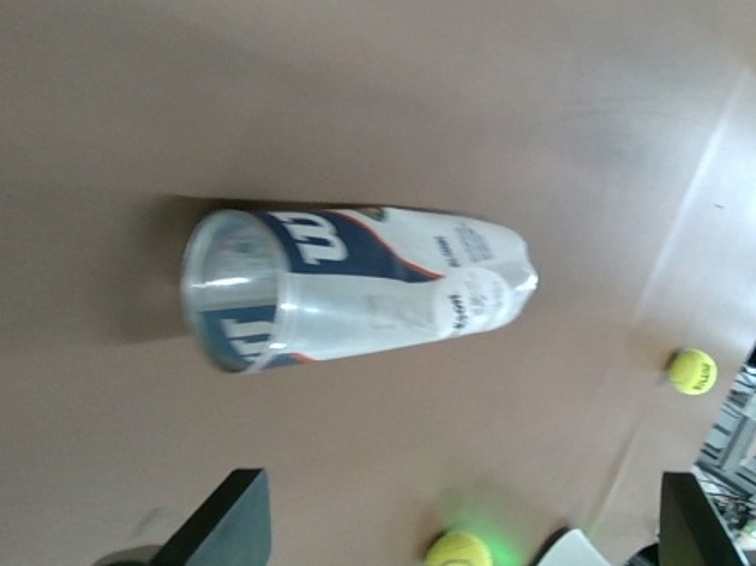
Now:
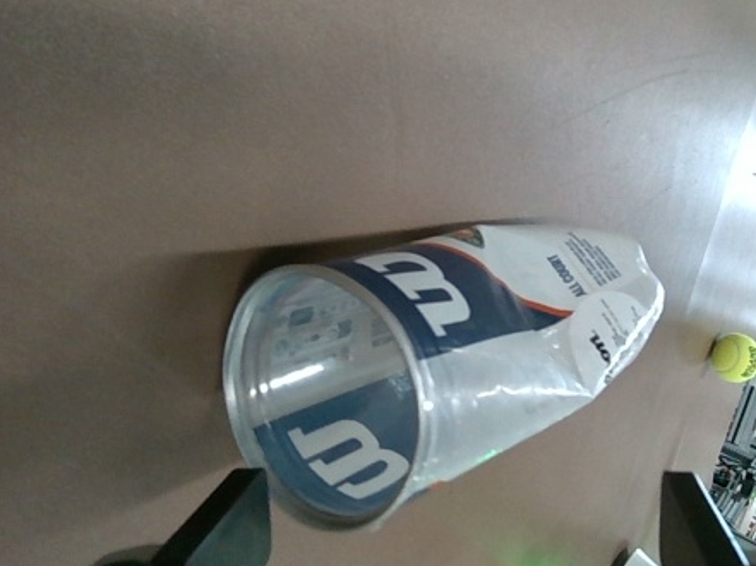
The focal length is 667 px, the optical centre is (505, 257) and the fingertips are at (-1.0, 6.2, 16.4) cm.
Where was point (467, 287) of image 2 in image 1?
[352, 242]
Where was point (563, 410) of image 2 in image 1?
[409, 336]
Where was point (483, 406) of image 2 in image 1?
[334, 314]
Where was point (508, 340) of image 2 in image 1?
[372, 280]
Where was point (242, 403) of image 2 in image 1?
[192, 292]
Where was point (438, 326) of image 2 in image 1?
[311, 258]
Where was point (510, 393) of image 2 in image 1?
[360, 312]
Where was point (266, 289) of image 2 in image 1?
[214, 223]
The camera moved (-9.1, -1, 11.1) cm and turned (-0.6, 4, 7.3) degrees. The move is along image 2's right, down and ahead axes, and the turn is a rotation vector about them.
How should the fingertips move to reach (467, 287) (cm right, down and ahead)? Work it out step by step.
Match in image 1: (352, 242)
Lens distortion: small
Without the rotation = (352, 242) rotated by (0.6, -4, -7.3) degrees = (301, 258)
Parallax in x = 301 − 467 = -166 px
Pixels from centre = 301 − 505 = -204 px
Depth = (focal length × move right − pixels from centre × move ahead) / parallax = (667 × (-9.1) − (-204) × 11.1) / (-166) = (-6069.7 − (-2264.4)) / (-166) = -3805.3 / (-166) = 22.9 cm
Right of the camera = (x − centre x) × depth / focal length = (467 − 505) × 22.9 / 667 = -1.3 cm
Down from the camera = (y − centre y) × depth / focal length = (287 − 257) × 22.9 / 667 = 1.0 cm
Offset = (right, down, depth) − fingertips = (-1.3, 1.0, 22.9) − (-1.0, 6.2, 16.4) = (-0.3, -5.2, 6.5) cm
If I closed now, would that point be between the fingertips? no
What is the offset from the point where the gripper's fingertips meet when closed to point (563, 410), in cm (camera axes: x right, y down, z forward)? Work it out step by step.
Match in image 1: (409, 336)
Lens distortion: small
Without the rotation = (409, 336) rotated by (0.6, -4, -7.3) degrees = (372, 345)
Parallax in x = 372 − 563 = -191 px
Pixels from centre = 372 − 505 = -133 px
Depth = (focal length × move right − pixels from centre × move ahead) / parallax = (667 × (-9.1) − (-133) × 11.1) / (-191) = (-6069.7 − (-1476.3)) / (-191) = -4593.4 / (-191) = 24.0 cm
Right of the camera = (x − centre x) × depth / focal length = (563 − 505) × 24.0 / 667 = 2.1 cm
Down from the camera = (y − centre y) × depth / focal length = (410 − 257) × 24.0 / 667 = 5.5 cm
Offset = (right, down, depth) − fingertips = (2.1, 5.5, 24.0) − (-1.0, 6.2, 16.4) = (3.1, -0.7, 7.6) cm
If I closed now, would that point be between the fingertips? no
